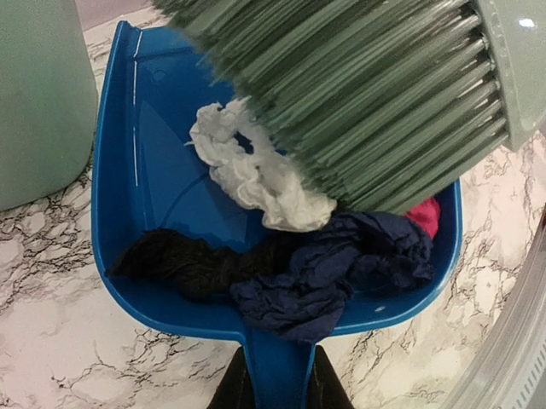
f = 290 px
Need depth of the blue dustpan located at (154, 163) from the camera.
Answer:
The blue dustpan located at (154, 163) lies at roughly 10.0 cm from the camera.
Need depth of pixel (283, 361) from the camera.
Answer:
Pixel (283, 361) lies at roughly 7.6 cm from the camera.
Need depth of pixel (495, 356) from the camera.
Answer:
Pixel (495, 356) lies at roughly 22.0 cm from the camera.
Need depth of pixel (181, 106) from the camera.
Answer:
Pixel (181, 106) lies at roughly 9.8 cm from the camera.
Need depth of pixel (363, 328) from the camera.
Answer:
Pixel (363, 328) lies at roughly 7.3 cm from the camera.
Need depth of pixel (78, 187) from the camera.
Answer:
Pixel (78, 187) lies at roughly 23.5 cm from the camera.
